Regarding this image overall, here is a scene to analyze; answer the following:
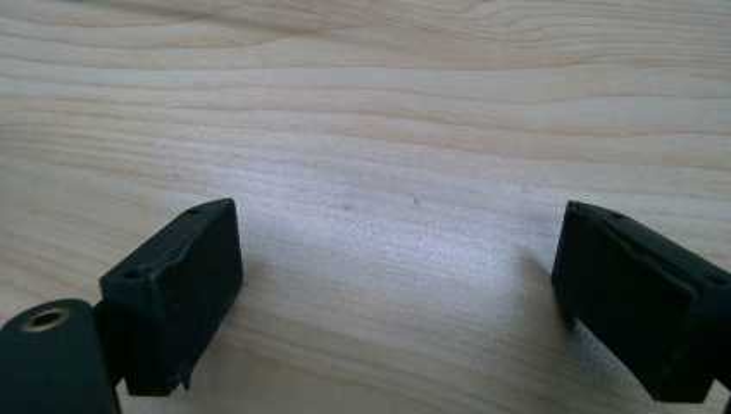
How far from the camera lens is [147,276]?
2.33 inches

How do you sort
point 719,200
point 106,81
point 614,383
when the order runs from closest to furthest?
point 614,383, point 719,200, point 106,81

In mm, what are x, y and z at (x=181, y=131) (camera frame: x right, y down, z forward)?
(-60, -24, 122)

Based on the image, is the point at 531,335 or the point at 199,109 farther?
the point at 199,109

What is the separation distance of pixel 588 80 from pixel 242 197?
0.125 metres

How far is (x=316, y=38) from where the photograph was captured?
0.142 meters

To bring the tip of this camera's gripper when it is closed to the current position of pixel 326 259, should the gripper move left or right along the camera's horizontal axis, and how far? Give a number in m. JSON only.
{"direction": "left", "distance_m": 0.019}

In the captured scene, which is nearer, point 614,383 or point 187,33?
point 614,383

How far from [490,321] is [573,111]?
0.078 metres

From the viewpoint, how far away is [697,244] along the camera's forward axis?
4.09 inches

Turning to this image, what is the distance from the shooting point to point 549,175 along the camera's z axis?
11.4 centimetres

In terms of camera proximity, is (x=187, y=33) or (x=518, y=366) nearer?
(x=518, y=366)

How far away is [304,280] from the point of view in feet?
0.327

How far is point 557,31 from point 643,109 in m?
0.043

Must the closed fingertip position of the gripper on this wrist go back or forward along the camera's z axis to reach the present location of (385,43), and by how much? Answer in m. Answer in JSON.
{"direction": "forward", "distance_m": 0.028}

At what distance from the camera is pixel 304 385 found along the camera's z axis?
8.8cm

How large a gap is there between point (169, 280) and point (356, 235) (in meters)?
0.053

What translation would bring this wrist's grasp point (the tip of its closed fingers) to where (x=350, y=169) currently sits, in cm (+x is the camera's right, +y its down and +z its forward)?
(-1.3, -1.8, 0.3)

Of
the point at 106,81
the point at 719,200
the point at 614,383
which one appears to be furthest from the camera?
the point at 106,81

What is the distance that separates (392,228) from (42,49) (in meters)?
0.148

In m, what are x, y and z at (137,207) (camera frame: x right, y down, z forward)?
(-0.067, 0.000, 0.110)

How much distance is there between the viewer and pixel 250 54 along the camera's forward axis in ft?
0.452

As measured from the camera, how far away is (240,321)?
0.312 ft

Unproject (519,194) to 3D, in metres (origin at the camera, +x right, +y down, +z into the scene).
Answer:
(0.046, -0.004, 0.111)

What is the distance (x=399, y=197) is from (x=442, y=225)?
0.015 metres

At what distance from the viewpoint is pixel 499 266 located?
10.1 cm

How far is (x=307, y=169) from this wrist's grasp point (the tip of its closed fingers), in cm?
3.2
